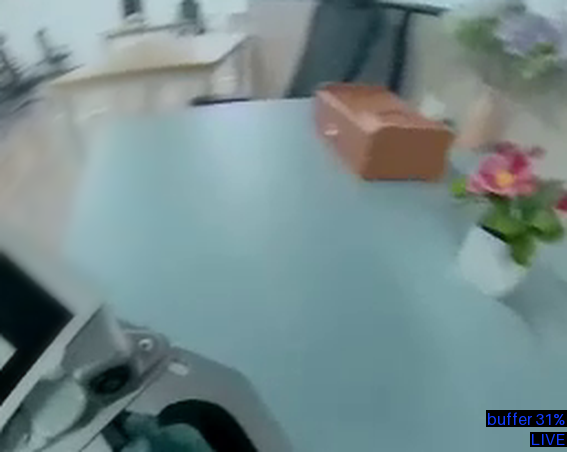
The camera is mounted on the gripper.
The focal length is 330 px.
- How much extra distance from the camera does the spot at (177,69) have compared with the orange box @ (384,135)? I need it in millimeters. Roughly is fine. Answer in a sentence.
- It's 922mm deeper.
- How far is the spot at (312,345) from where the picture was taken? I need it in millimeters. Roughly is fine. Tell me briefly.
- Roughly 277mm from the viewpoint.
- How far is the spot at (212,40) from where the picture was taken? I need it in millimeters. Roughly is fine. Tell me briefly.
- Somewhere near 2076mm.
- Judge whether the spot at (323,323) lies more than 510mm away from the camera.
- No.
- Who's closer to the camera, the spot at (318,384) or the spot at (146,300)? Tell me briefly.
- Should be the spot at (318,384).
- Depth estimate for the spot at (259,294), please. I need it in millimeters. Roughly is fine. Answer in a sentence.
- I'd estimate 321mm.
